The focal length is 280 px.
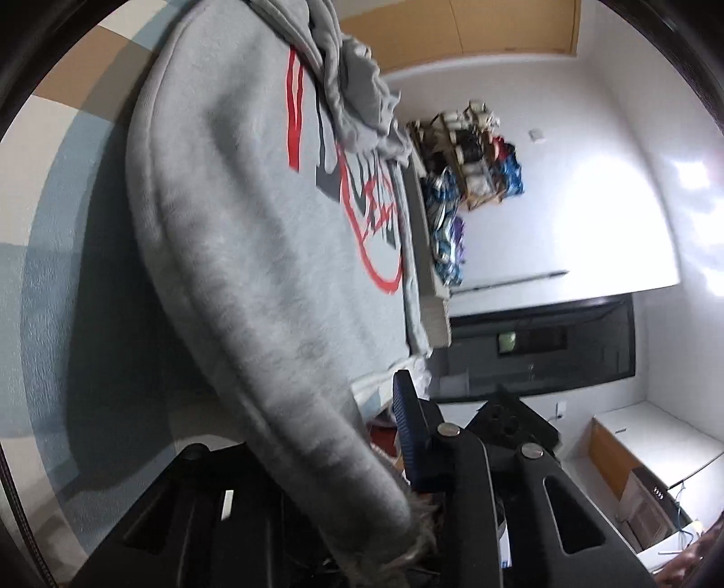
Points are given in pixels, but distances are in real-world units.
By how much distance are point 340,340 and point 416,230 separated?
0.356m

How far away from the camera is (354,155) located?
0.306m

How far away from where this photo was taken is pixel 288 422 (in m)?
0.061

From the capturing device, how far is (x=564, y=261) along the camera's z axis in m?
1.274

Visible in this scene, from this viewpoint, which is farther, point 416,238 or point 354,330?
point 416,238

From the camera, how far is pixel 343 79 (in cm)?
25.0

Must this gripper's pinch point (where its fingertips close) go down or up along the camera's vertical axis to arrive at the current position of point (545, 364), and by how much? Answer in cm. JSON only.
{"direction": "down", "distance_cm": 40.8}

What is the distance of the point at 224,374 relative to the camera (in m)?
0.063

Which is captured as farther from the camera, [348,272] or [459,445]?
[348,272]

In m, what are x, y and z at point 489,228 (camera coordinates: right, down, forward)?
(0.739, -0.458, 1.432)

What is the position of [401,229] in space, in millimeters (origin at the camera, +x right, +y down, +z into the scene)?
(69, -134, 461)

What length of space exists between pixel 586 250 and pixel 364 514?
1792mm

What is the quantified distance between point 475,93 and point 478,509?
2185 mm

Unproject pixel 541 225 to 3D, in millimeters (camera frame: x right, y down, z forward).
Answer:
(1045, -477, 1312)

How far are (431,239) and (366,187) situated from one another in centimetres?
23.0

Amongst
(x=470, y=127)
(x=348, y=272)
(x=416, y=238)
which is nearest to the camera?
(x=348, y=272)

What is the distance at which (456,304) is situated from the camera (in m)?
1.546

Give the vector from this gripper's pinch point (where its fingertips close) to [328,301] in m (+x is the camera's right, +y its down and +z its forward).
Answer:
(-0.025, -0.040, 0.083)

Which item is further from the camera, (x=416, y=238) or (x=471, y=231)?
(x=471, y=231)

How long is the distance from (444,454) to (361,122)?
1.123 ft

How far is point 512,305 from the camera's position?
4.682 feet

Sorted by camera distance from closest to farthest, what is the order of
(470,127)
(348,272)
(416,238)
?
(348,272) → (416,238) → (470,127)

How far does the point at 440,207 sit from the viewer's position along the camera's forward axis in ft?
1.707

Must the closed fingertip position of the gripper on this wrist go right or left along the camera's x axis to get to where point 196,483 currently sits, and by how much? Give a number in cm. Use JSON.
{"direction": "left", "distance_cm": 4.3}

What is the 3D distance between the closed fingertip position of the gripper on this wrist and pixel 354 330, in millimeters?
125

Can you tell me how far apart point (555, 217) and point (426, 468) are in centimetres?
174.4

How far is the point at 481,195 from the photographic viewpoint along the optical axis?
125.4 cm
